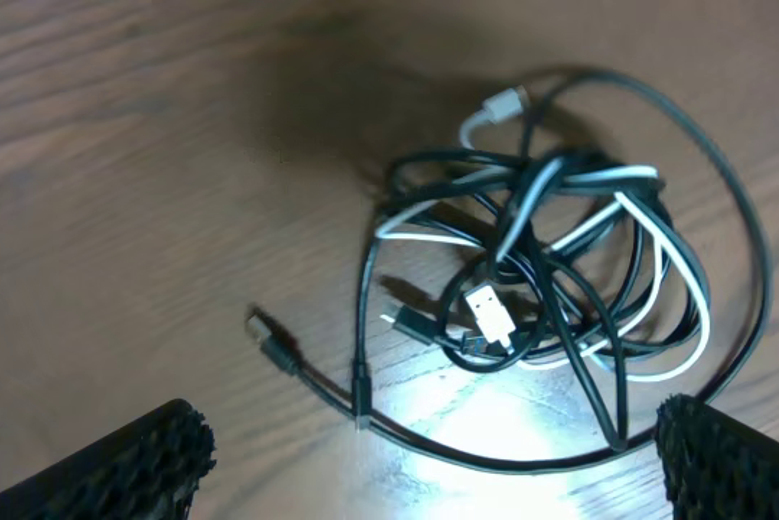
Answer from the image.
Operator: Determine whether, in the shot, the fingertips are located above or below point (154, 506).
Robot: Above
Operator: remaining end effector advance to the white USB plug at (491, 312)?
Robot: 10.1 cm
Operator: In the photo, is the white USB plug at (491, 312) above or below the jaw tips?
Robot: Above
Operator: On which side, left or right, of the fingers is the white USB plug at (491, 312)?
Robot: Right
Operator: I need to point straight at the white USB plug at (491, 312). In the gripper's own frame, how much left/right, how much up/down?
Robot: Right: 2.6 cm and down: 3.7 cm
